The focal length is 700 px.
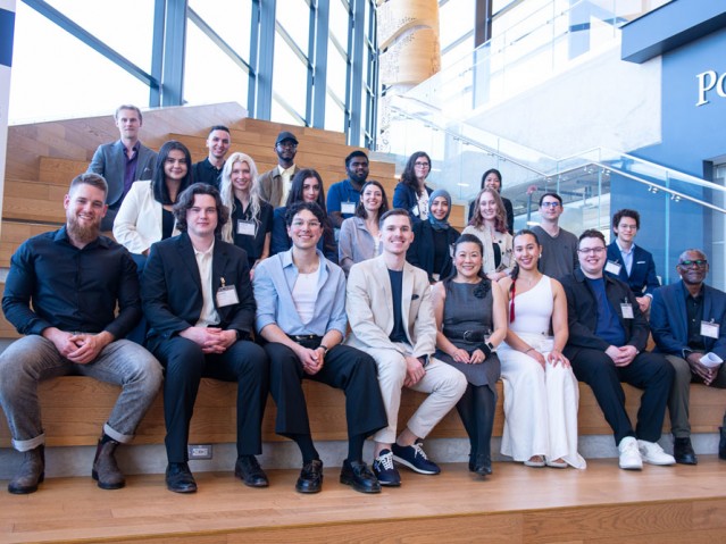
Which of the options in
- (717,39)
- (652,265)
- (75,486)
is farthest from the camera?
(717,39)

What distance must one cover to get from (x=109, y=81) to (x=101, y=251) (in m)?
3.75

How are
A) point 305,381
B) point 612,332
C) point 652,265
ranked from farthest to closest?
point 652,265, point 612,332, point 305,381

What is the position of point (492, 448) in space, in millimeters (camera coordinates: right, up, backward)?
(632, -859, -3416)

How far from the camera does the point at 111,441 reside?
2617 millimetres

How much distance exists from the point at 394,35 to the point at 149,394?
389 inches

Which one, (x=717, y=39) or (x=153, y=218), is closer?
(x=153, y=218)

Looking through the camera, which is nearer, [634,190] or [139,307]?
[139,307]

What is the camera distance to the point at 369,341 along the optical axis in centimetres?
312

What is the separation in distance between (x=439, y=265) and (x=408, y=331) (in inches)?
45.2

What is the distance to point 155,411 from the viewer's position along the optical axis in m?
2.80

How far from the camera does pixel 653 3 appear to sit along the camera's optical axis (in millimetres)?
7613

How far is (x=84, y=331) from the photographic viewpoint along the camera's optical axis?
278cm

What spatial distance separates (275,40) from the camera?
9875mm

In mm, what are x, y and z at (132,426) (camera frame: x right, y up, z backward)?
(-863, -578, -2621)

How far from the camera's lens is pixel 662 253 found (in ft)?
16.0

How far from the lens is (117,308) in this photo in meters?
3.38

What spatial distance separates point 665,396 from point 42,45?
481 cm

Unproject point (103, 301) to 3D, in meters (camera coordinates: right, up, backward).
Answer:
(-1.05, -0.12, -2.83)

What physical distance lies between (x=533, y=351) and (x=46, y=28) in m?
4.25

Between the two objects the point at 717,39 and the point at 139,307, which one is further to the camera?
the point at 717,39

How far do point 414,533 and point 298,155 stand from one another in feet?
17.6

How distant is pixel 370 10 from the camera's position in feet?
53.8
